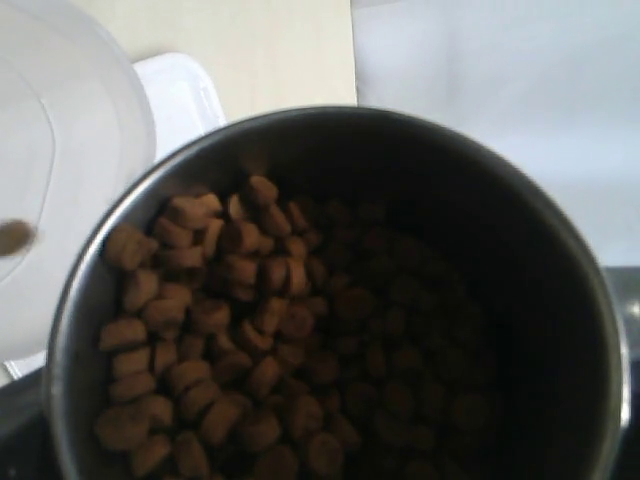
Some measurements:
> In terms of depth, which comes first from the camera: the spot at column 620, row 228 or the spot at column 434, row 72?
spot at column 620, row 228
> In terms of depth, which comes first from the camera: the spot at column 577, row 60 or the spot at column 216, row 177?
spot at column 216, row 177
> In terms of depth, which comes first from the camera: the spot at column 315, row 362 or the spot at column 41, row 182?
spot at column 315, row 362
